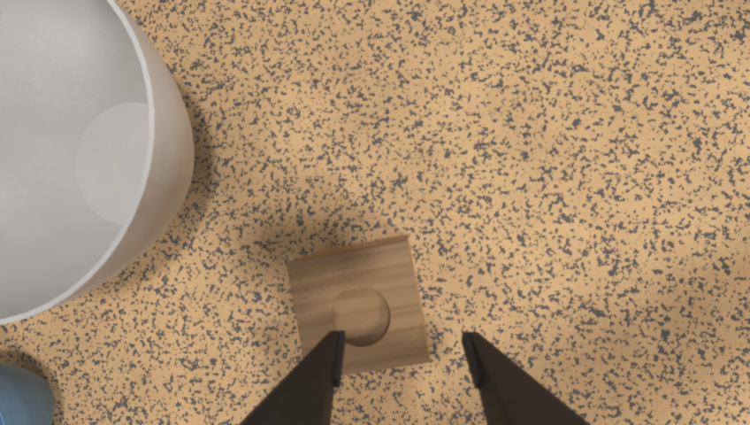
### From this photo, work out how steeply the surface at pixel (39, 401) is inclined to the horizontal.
64°

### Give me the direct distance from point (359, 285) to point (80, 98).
23.9 cm

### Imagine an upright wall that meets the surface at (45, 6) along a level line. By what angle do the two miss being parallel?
22°

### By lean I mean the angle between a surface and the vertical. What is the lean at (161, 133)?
8°

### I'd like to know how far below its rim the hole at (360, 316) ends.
0.4 cm

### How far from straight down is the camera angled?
6°

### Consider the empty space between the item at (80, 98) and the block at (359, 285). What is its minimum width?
6.5 cm

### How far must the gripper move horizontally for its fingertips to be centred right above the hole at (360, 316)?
2.2 cm

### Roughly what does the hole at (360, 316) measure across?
3.0 cm

